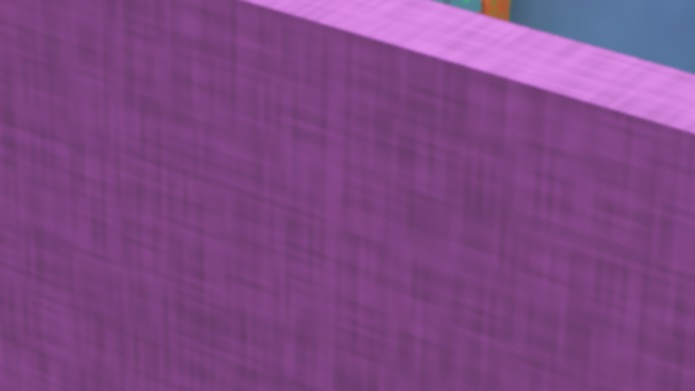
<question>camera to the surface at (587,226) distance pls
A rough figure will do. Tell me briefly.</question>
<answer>Roughly 442 mm from the viewpoint.</answer>
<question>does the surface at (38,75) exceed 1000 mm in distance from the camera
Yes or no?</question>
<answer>no</answer>
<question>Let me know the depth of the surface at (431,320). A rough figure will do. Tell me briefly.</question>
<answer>It's 470 mm away.</answer>
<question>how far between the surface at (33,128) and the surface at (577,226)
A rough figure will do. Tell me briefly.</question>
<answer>I get 123 mm.</answer>
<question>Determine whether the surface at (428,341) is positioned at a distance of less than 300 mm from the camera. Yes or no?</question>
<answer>no</answer>
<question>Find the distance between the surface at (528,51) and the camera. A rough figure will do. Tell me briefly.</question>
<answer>About 450 mm.</answer>
